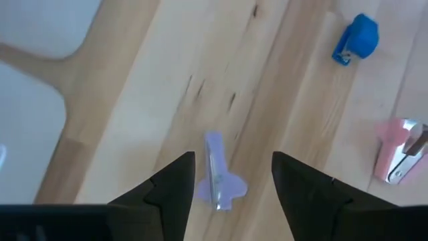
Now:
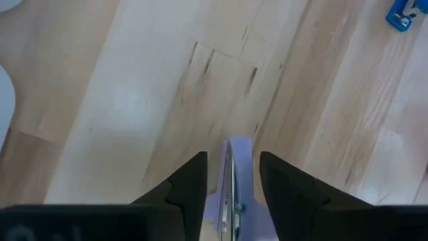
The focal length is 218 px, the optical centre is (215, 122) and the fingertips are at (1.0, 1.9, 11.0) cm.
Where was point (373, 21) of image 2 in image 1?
[322, 58]
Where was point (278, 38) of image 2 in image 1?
[251, 71]
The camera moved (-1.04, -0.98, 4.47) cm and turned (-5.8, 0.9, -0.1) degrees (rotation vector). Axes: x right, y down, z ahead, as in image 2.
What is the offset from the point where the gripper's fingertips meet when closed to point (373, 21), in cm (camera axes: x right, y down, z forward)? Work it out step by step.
Match in image 1: (322, 58)
Lens distortion: small
With the camera's turn undone = (322, 58) rotated by (5.8, -0.9, 0.1) degrees = (322, 34)
Shift in x = 322 - 373 = -51 px
Pixels from centre = 322 - 215 = 107 px
Depth = (focal length × move right - pixels from centre × move ahead) / shift = (218 × (-1.04) - 107 × 4.47) / (-51) = (-226.72 - 478.29) / (-51) = -705.01 / (-51) = 13.8 cm
Right of the camera ≈ 10.2 cm
Down from the camera ≈ -6.5 cm
Offset = (right, down, depth) - fingertips = (10.2, -6.5, 13.8) - (1.0, 1.9, 11.0) = (9.2, -8.4, 2.8) cm
Between the fingers? no
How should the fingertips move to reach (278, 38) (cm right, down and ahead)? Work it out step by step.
Match in image 1: (251, 71)
Lens distortion: small
With the camera's turn undone = (251, 71) rotated by (5.8, -0.9, 0.1) degrees = (249, 47)
Shift in x = 249 - 278 = -29 px
Pixels from centre = 249 - 215 = 34 px
Depth = (focal length × move right - pixels from centre × move ahead) / shift = (218 × (-1.04) - 34 × 4.47) / (-29) = (-226.72 - 151.98) / (-29) = -378.7 / (-29) = 13.1 cm
Right of the camera = (x - centre x) × depth / focal length = (278 - 215) × 13.1 / 218 = 3.8 cm
Down from the camera = (y - centre y) × depth / focal length = (38 - 122) × 13.1 / 218 = -5.0 cm
Offset = (right, down, depth) - fingertips = (3.8, -5.0, 13.1) - (1.0, 1.9, 11.0) = (2.8, -6.9, 2.1) cm
Between the fingers? no
